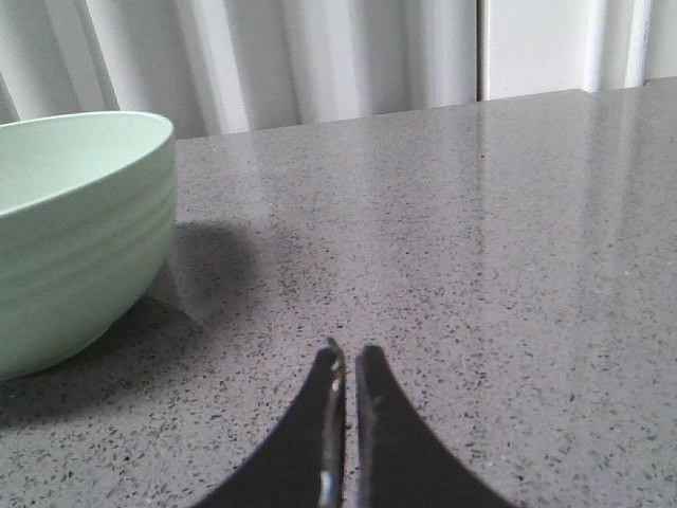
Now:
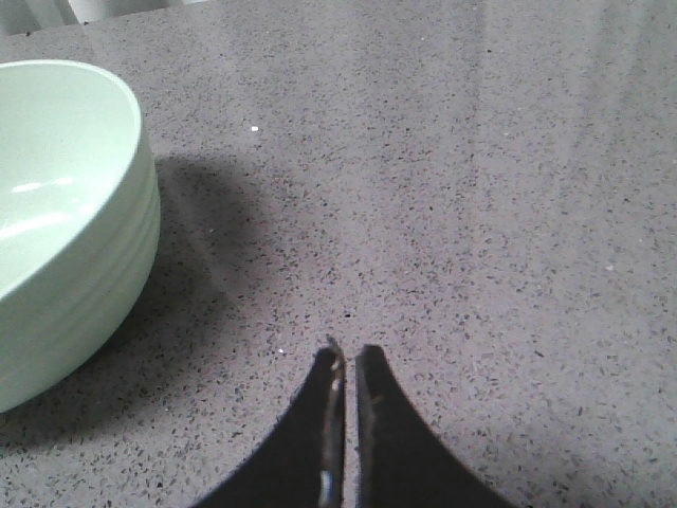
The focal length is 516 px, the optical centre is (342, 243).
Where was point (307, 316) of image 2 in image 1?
[300, 327]
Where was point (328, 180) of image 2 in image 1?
[332, 235]
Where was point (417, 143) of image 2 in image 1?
[416, 211]
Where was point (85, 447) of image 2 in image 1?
[58, 427]
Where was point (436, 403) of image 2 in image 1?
[423, 392]
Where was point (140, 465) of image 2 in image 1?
[110, 442]
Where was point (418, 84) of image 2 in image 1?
[419, 176]
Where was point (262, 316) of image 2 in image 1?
[256, 328]
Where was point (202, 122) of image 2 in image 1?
[224, 201]
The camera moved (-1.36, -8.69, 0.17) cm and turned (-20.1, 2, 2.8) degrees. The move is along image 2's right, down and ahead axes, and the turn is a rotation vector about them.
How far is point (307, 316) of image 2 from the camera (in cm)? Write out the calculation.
In image 1: (300, 327)
Lens distortion: small
Without the rotation = (300, 327) rotated by (20.1, -2, -2.8) degrees = (281, 147)
Shift in y = 147 - 316 = -169 px
Pixels from centre = 147 - 243 = -96 px
Depth = (focal length * move down - pixels from centre * move ahead) / shift = (516 * (-8.69) - (-96) * 0.17) / (-169) = (-4484.04 - (-16.32)) / (-169) = -4467.72 / (-169) = 26.4 cm
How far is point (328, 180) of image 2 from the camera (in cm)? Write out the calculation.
In image 1: (332, 235)
Lens distortion: small
Without the rotation = (332, 235) rotated by (20.1, -2, -2.8) degrees = (307, 46)
Shift in y = 46 - 180 = -134 px
Pixels from centre = 46 - 243 = -197 px
Depth = (focal length * move down - pixels from centre * move ahead) / shift = (516 * (-8.69) - (-197) * 0.17) / (-134) = (-4484.04 - (-33.49)) / (-134) = -4450.55 / (-134) = 33.2 cm
